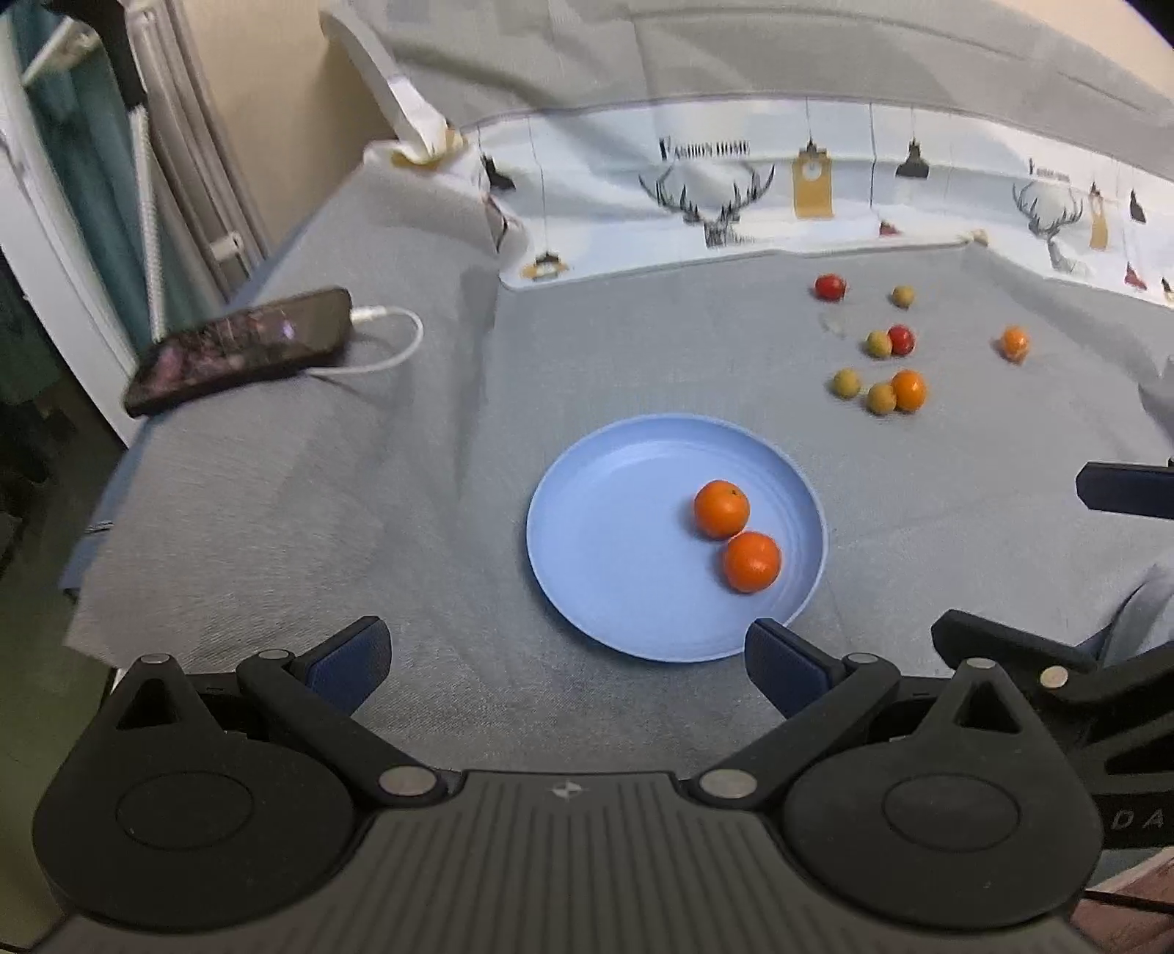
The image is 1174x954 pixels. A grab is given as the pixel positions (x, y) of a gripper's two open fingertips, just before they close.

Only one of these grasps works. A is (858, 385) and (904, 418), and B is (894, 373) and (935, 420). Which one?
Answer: B

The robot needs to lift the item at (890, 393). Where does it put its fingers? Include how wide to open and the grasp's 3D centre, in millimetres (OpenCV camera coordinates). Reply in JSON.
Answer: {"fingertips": [[887, 374], [916, 423]], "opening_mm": 65, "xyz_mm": [296, -84, 422]}

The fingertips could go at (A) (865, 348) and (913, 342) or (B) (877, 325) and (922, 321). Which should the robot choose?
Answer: A

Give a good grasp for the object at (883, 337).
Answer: [[858, 342], [919, 346]]

